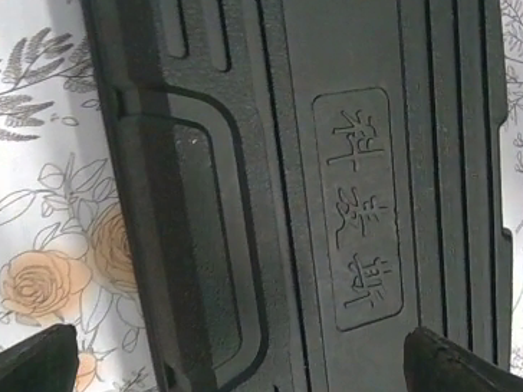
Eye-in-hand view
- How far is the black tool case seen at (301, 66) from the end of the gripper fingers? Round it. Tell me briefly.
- 8 cm.
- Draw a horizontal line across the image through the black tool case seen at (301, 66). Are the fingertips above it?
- No.
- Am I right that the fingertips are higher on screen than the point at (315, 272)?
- No.
